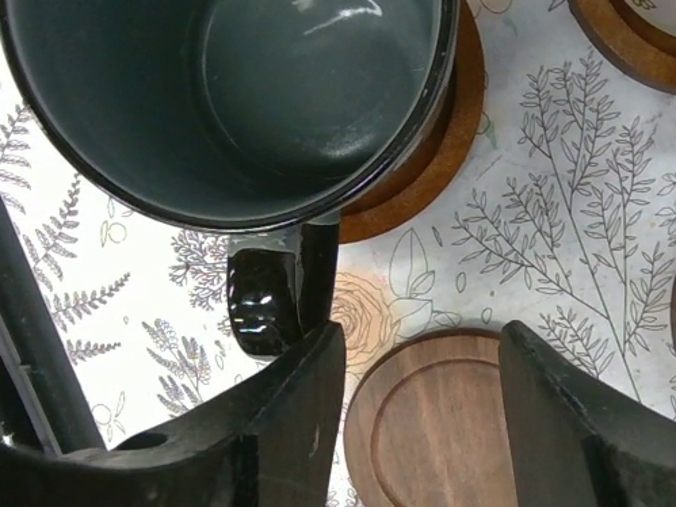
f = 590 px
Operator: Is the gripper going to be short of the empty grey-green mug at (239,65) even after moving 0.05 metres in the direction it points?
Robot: Yes
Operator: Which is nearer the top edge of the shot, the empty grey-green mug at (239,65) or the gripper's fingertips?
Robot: The empty grey-green mug at (239,65).
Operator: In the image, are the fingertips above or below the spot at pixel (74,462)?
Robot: Above.
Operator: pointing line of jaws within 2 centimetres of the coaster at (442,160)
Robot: Yes
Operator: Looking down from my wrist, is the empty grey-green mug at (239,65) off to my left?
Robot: Yes
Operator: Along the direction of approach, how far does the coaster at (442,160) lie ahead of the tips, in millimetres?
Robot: About 71 millimetres.
